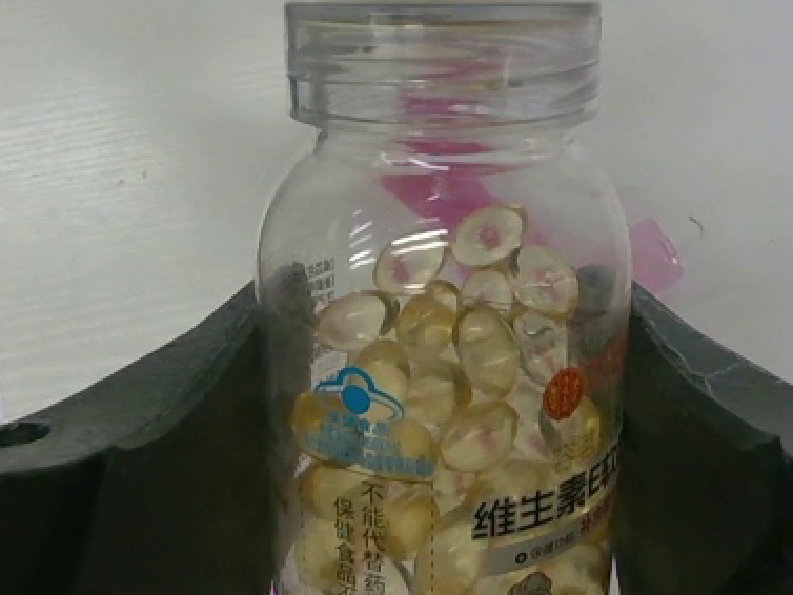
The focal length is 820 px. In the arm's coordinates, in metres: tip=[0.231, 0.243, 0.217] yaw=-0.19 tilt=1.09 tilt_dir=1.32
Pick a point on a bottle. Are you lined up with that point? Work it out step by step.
Bottle: at (444, 265)
Spot straight below the gripper: (446, 278)
Offset right in the image ≈ -0.007 m
Offset up in the image ≈ -0.004 m
Image right, in the arm's axes = (cos(yaw), sin(yaw)) = (cos(-0.19), sin(-0.19)) = (0.982, -0.189)
Image up, in the arm's axes = (-sin(yaw), cos(yaw)) = (0.189, 0.982)
Move = offset right × image right + offset up × image up = -0.007 × (0.982, -0.189) + (-0.004) × (0.189, 0.982) = (-0.008, -0.003) m
Goal = tip + move = (0.231, 0.243) + (-0.008, -0.003) = (0.223, 0.240) m
Length of the move = √((-0.008)² + (-0.003)²) = 0.009 m
Lined up (within 0.02 m)? 0.009 < 0.02, so yes
